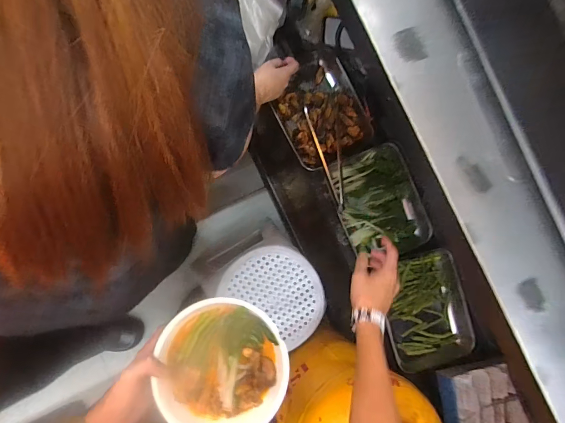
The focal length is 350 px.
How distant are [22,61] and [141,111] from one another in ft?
0.220

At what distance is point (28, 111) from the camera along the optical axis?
19.0 cm

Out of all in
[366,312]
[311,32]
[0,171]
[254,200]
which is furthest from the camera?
[254,200]

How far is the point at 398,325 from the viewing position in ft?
2.764

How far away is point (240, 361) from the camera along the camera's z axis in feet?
1.586

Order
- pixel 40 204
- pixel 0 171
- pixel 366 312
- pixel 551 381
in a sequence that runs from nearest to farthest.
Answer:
pixel 0 171
pixel 40 204
pixel 551 381
pixel 366 312

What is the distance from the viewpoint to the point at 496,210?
0.424 meters

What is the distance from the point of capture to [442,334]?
0.880 metres

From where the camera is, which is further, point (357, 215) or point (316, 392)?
point (357, 215)

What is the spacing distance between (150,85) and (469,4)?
42.8cm

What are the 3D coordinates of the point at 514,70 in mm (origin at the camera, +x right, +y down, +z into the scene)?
(292, -179, 460)

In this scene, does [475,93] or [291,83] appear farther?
[291,83]

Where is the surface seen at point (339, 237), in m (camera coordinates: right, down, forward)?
(0.134, 0.062, 0.840)

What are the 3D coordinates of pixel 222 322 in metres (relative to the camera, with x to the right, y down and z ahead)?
(-0.085, 0.157, 0.490)

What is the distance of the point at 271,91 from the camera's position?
0.711m

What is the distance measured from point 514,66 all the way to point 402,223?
0.453 m

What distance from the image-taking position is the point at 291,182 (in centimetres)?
120.9

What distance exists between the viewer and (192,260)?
4.038 ft

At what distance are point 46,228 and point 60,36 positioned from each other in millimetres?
132

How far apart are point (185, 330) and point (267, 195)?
870mm

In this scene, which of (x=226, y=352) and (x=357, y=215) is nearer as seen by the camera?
(x=226, y=352)

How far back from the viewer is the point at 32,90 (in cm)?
18.6

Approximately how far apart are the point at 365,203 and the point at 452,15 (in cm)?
47.6
